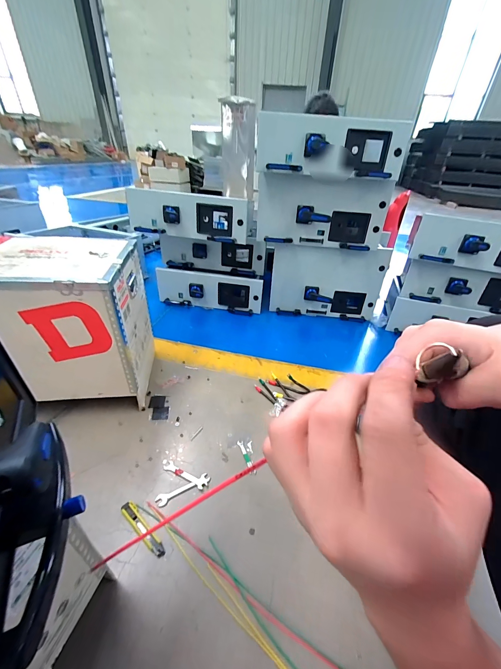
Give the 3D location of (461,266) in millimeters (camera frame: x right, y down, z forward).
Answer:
(947, -295, 1286)

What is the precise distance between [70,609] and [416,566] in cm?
60.4

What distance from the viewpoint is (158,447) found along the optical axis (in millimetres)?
846

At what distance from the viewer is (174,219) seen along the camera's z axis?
1397mm

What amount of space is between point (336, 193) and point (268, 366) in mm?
801

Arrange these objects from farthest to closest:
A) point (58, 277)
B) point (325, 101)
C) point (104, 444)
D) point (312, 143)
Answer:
point (325, 101)
point (312, 143)
point (104, 444)
point (58, 277)

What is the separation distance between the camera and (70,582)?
0.432 m

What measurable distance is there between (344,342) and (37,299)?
4.613 feet

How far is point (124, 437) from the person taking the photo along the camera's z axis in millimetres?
872

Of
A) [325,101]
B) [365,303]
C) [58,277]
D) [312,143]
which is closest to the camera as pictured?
[58,277]

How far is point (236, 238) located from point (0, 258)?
0.895 m

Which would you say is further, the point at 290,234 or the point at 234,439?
the point at 290,234

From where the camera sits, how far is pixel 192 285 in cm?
158.2

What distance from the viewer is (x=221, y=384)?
110.1cm

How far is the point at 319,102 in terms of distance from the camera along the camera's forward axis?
180.8cm

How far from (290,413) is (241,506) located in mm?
683

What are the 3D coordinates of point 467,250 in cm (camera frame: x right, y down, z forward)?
(93.4, -35.2, 123.9)

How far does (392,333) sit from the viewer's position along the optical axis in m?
1.497

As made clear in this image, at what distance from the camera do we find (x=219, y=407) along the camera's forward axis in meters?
0.992

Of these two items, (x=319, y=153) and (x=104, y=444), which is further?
(x=319, y=153)

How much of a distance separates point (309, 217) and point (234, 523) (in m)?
1.223

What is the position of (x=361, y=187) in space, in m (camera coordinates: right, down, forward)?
(0.465, -0.604, 1.246)

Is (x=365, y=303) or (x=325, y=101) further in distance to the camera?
(x=325, y=101)
